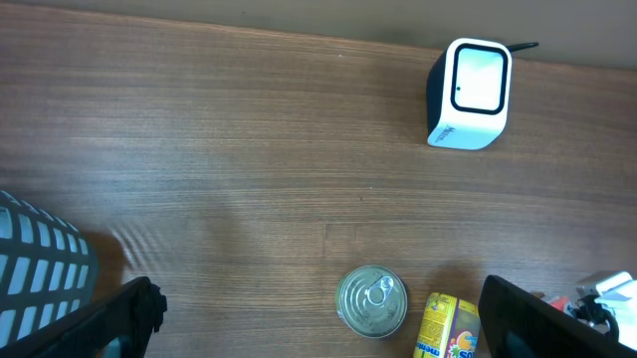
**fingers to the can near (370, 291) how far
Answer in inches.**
That's about 10.9 in.

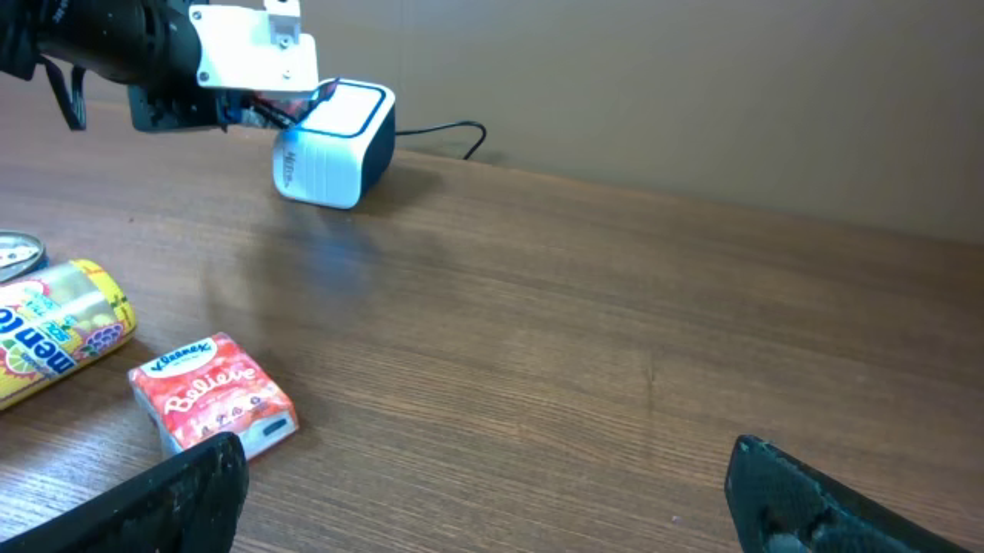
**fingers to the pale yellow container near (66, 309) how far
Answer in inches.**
That's about 11.2 in.

